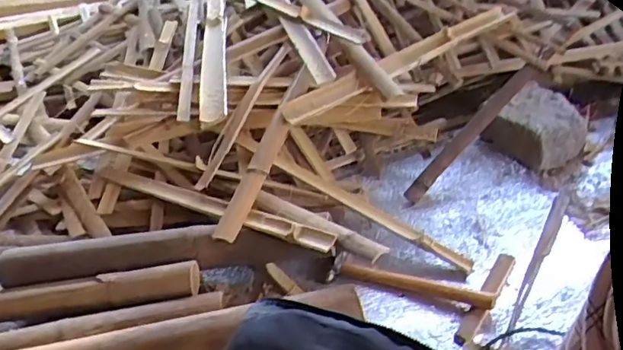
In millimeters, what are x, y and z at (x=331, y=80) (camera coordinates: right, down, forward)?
(36, -169, 1038)

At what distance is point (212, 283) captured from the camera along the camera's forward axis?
0.949m

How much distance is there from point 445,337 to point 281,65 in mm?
610

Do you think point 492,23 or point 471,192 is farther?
point 492,23

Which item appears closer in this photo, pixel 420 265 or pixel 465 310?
pixel 465 310

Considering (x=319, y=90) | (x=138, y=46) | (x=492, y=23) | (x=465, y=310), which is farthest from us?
(x=138, y=46)

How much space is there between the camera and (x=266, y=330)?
0.621m

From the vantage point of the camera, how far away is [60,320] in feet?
2.747

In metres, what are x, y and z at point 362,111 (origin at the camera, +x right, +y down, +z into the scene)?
(0.092, -0.113, 1.037)

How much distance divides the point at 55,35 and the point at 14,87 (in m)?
0.187

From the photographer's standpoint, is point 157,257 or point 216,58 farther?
point 216,58

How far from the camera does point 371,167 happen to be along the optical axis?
115.8cm

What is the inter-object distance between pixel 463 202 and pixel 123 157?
626 mm

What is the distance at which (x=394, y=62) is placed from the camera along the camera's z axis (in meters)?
1.087

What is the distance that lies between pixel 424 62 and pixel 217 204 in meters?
0.480

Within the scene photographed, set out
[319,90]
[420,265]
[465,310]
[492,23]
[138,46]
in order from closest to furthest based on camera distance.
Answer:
[465,310]
[420,265]
[319,90]
[492,23]
[138,46]

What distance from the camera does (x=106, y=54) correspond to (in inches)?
52.41

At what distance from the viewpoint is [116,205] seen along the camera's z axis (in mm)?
1046

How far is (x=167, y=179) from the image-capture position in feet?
3.507

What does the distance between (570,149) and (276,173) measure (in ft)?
1.761

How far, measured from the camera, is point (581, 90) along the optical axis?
1.332 m

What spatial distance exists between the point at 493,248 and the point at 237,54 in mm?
612

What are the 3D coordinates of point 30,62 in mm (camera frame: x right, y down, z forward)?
(-672, -269, 1392)
